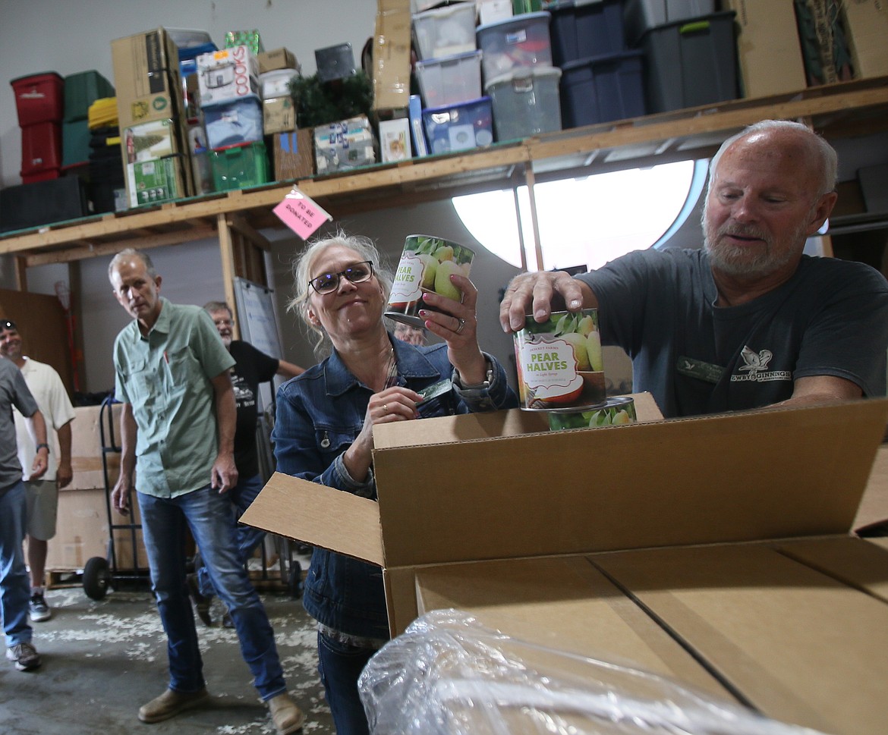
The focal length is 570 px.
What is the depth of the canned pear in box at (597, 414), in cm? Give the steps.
Endpoints: (547, 418), (635, 408)
Actual size ≈ 11.5 cm
Size in pixels = √((635 - 547)² + (418 - 408)²) = 89 px
Depth = focal length · actual size / size in pixels = 570 · 11.5 / 89 = 73.7 cm
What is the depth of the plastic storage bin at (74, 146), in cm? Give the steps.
Endpoints: (77, 120), (76, 165)
Actual size ≈ 34.6 cm
Size in pixels = √((77 - 76)² + (165 - 120)²) = 45 px
Depth = focal length · actual size / size in pixels = 570 · 34.6 / 45 = 438.3 cm
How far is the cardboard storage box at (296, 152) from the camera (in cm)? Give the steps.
Endpoints: (294, 130), (294, 180)
Actual size ≈ 32.7 cm
Size in pixels = 180 - 130 = 50 px
Depth = focal length · actual size / size in pixels = 570 · 32.7 / 50 = 372.8 cm
